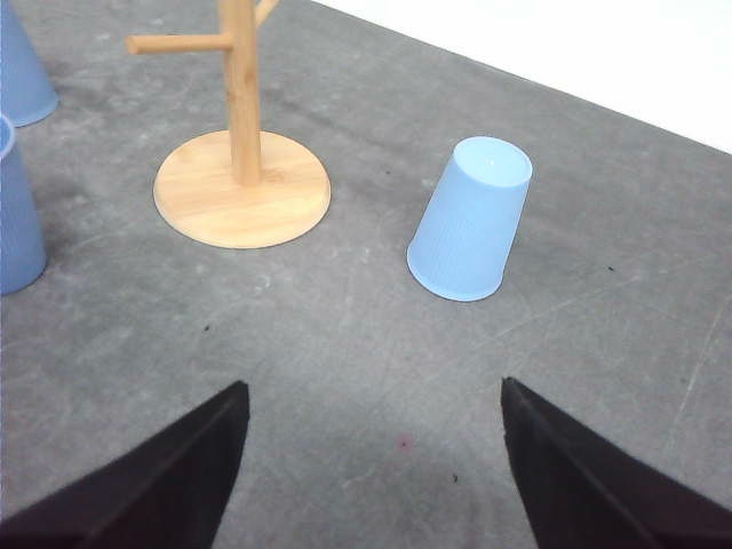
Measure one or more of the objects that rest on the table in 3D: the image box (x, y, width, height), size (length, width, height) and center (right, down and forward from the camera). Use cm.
1. light blue plastic cup: [407, 136, 126, 166], [6.7, 6.6, 10.8], [7.6, -3.5, 39.1] cm

